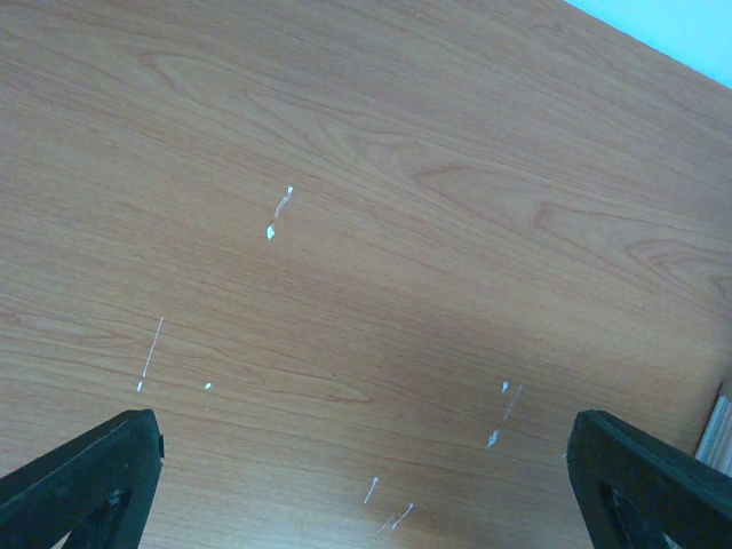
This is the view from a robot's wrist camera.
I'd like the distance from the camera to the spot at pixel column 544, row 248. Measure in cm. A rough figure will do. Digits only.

36

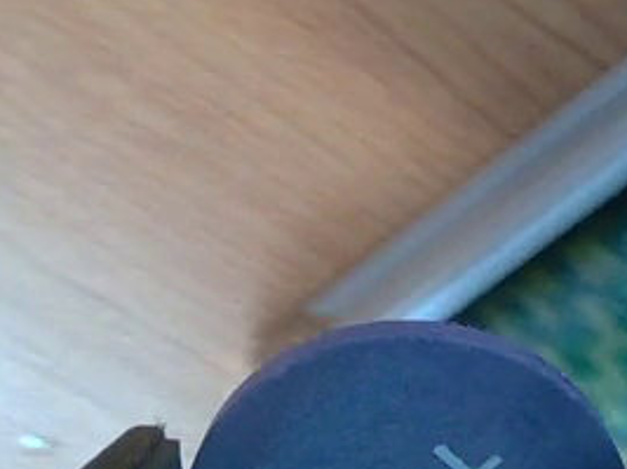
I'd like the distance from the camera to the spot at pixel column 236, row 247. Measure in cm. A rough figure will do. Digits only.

18

